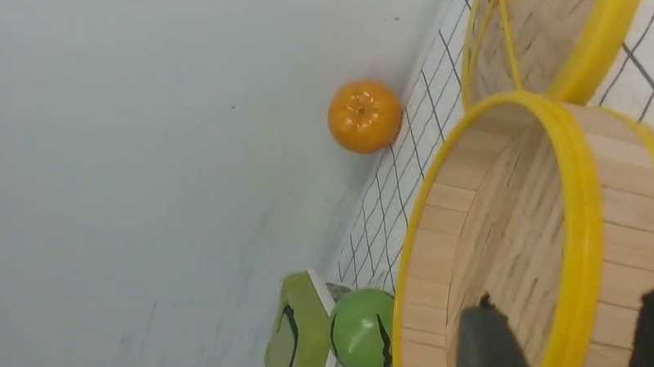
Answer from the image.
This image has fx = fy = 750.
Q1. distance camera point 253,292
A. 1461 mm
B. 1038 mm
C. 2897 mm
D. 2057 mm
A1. B

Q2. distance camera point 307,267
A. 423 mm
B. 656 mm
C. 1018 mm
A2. C

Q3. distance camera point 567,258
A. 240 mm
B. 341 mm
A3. B

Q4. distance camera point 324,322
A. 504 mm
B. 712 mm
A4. B

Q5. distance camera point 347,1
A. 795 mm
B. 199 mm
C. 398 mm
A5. A

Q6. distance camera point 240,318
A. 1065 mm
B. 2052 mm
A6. A

